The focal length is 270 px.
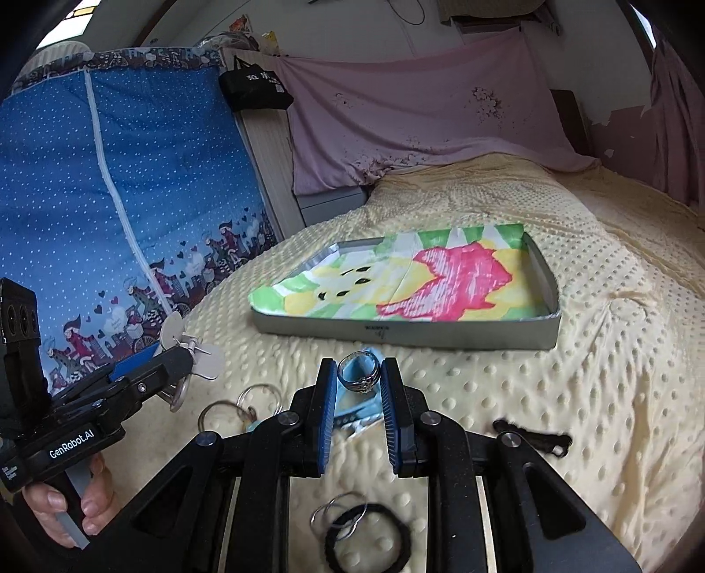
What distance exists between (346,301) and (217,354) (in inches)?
8.37

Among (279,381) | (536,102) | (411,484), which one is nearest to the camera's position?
(411,484)

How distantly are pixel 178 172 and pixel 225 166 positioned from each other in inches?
10.14

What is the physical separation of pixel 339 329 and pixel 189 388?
192mm

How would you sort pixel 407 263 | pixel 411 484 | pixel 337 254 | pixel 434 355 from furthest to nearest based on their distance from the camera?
pixel 337 254, pixel 407 263, pixel 434 355, pixel 411 484

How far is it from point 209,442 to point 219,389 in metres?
0.230

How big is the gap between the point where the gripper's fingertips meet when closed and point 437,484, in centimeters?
8.3

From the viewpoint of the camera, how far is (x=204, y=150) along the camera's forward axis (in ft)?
2.996

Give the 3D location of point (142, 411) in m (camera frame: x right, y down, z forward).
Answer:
(-0.255, 0.138, 0.231)

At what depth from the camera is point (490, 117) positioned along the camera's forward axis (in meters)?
1.203

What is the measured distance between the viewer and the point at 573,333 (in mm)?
189

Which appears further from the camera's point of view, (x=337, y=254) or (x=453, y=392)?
(x=337, y=254)

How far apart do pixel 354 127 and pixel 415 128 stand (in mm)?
367

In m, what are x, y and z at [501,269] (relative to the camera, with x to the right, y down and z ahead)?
(0.202, -0.039, 0.331)

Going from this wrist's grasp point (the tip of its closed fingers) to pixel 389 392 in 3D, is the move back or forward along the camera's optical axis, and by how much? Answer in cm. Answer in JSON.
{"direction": "back", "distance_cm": 3.8}

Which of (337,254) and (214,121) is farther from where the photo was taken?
(214,121)

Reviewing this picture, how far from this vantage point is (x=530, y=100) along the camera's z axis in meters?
1.038

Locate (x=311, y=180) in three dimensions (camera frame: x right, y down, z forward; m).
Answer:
(-0.251, -0.683, 1.470)

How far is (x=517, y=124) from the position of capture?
1.144 metres

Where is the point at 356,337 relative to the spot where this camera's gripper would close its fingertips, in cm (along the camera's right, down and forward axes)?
(0.1, 0.3, 13.5)

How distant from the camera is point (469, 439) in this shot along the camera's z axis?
0.066 m

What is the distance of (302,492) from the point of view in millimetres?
149

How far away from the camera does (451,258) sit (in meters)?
0.393

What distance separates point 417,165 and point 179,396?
141.0 cm

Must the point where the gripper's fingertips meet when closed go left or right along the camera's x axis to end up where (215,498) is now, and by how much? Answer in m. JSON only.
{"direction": "left", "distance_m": 0.035}

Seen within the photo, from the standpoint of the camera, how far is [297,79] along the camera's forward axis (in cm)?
140.6

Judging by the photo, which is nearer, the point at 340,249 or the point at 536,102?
the point at 340,249
